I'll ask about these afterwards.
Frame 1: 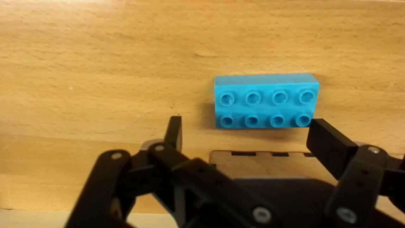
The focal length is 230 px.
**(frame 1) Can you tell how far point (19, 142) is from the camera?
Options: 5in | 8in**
8in

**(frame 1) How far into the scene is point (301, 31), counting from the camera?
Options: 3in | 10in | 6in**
6in

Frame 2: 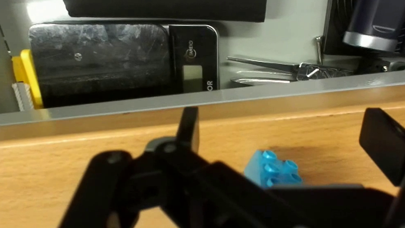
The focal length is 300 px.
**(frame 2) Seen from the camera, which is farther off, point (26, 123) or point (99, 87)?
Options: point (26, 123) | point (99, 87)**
point (99, 87)

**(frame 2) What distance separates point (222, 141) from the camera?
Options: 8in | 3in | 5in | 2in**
8in

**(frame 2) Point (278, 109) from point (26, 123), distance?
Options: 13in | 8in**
8in

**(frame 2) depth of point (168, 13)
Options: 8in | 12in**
12in

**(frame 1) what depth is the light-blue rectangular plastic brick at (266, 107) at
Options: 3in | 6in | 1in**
6in

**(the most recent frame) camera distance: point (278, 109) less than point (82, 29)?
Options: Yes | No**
Yes

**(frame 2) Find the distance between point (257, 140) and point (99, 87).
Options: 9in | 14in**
9in

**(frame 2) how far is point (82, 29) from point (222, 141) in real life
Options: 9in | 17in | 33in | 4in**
9in

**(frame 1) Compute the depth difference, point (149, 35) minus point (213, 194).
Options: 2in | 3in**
3in

